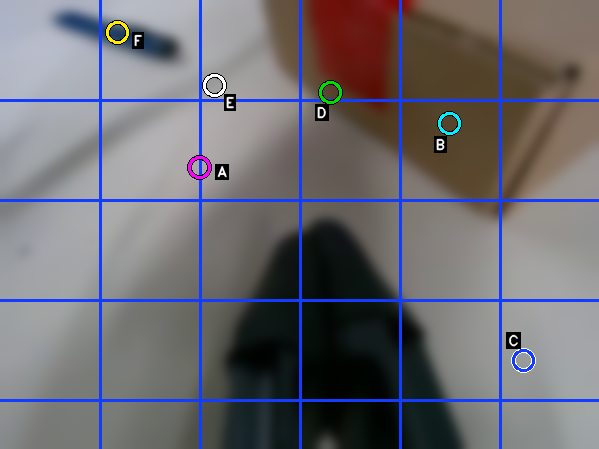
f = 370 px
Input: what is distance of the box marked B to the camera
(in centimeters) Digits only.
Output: 12.3
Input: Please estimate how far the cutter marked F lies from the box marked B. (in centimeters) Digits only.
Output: 21.9
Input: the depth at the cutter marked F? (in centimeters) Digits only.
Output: 23.9
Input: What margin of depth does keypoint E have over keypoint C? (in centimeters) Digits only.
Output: 10.9
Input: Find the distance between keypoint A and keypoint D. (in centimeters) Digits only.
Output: 7.1
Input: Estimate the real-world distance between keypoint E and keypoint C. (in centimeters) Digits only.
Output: 19.0
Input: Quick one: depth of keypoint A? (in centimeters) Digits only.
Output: 16.6
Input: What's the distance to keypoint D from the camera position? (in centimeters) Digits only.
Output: 17.6
